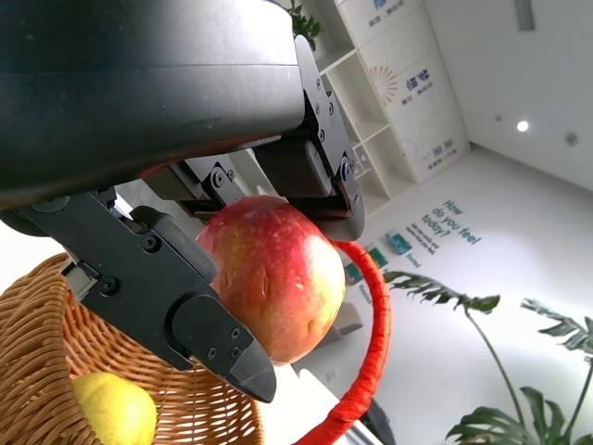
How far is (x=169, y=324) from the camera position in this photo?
0.318ft

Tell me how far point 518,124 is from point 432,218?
1101 millimetres

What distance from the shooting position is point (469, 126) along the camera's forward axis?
385.9 centimetres

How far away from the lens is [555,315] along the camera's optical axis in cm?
190.0

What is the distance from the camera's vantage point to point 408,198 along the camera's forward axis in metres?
3.97

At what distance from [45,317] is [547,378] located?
110.16 inches

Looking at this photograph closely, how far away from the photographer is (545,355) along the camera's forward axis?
2335mm

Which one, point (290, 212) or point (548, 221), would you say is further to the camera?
point (548, 221)

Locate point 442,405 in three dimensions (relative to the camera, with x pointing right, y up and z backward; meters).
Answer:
(0.941, -1.224, -2.434)

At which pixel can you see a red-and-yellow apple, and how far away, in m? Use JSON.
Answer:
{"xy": [271, 275], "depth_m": 0.132}

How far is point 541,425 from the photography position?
1331 millimetres

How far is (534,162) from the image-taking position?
3.30m

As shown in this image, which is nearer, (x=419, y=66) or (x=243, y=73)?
(x=243, y=73)

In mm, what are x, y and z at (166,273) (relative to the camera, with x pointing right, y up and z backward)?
(-34, -13, -93)

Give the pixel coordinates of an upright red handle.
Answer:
(371, 352)

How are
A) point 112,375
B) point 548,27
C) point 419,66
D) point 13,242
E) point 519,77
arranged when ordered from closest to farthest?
point 112,375
point 13,242
point 548,27
point 519,77
point 419,66

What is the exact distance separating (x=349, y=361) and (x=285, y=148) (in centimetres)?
305.7

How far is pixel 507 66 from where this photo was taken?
286.5 centimetres

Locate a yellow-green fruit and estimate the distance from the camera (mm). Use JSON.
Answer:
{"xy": [113, 412], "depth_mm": 175}

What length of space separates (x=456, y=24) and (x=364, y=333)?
8.898 feet
